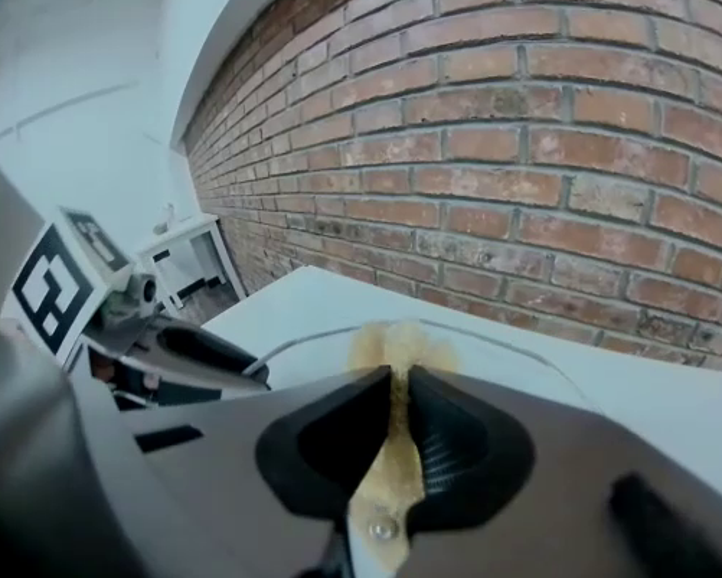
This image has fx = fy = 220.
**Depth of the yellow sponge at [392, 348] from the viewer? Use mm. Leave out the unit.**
120

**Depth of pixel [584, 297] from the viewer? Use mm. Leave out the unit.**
237

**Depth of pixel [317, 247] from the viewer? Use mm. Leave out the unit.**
668

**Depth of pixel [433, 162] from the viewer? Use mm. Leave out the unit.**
305

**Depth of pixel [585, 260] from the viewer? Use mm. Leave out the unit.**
214

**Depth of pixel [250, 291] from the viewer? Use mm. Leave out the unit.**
1646

